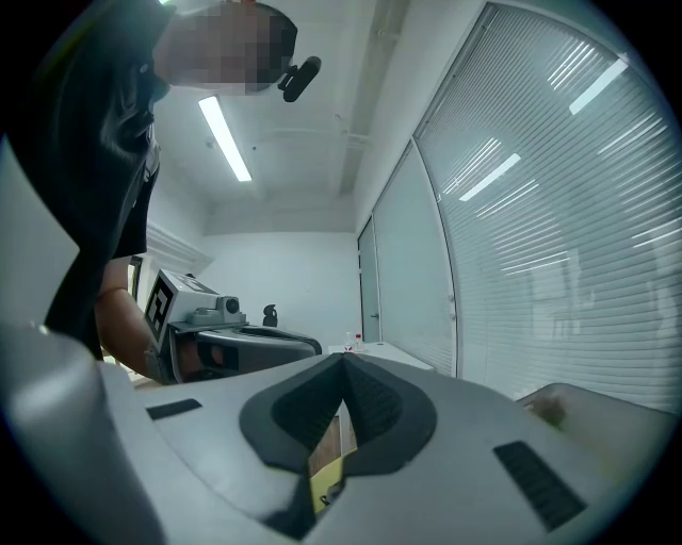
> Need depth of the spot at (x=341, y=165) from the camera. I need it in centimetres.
Estimated at 237.3 cm.
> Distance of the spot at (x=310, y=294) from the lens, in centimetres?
It's 272.5 cm away.
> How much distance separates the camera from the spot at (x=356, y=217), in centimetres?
I'd say 290.1 cm.
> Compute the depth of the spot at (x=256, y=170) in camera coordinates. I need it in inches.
Looks like 92.4 in.
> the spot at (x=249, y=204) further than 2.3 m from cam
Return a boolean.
True
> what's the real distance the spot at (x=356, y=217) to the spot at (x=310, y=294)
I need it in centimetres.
Straight line: 162.5 cm.
